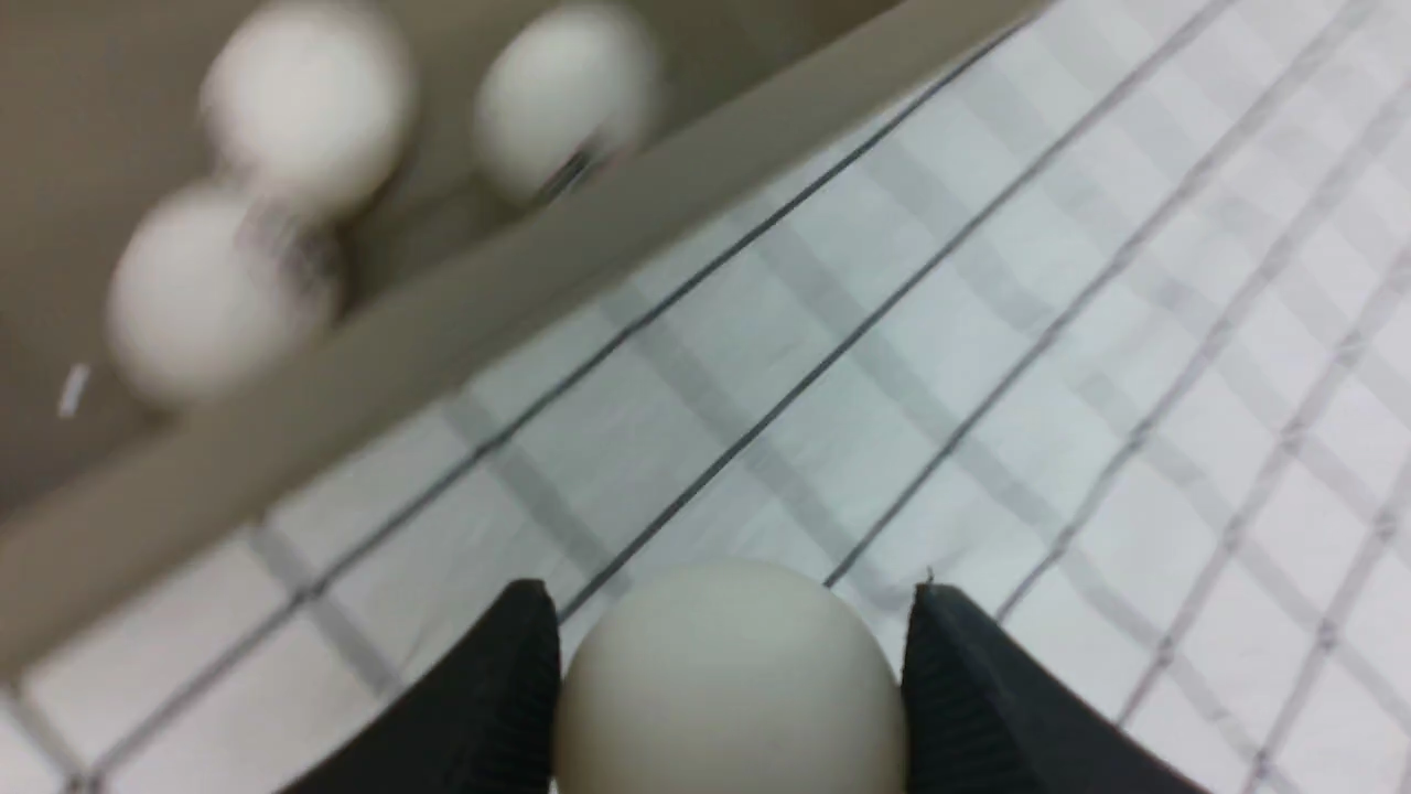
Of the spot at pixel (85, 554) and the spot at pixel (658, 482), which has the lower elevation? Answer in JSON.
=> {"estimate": "spot at pixel (658, 482)"}
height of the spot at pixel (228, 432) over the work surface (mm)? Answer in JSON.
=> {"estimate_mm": 91}
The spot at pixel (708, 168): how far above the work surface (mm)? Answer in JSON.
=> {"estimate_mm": 90}
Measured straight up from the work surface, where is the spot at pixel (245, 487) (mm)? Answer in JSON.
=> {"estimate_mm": 90}
